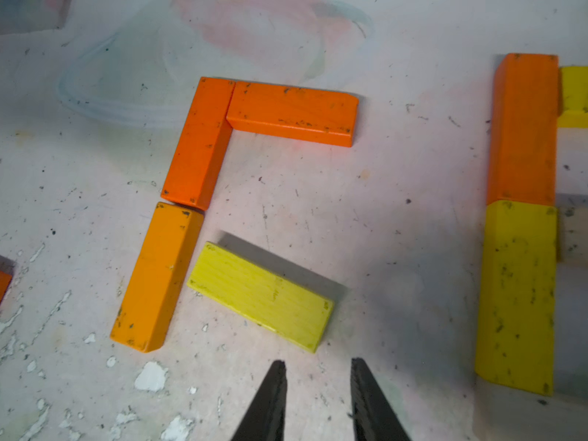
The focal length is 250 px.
Question: Estimate how far pixel column 77, row 128 lies from pixel column 409, row 73 in the physical scene.
Answer: 280 mm

Question: Camera-to-pixel column 565, row 28 range?
Answer: 156 mm

Question: Estimate depth: pixel column 108, row 358.
Answer: 180 mm

Question: in the picture how much farther away pixel column 409, row 73 is than pixel column 336, row 319
Answer: 24 mm

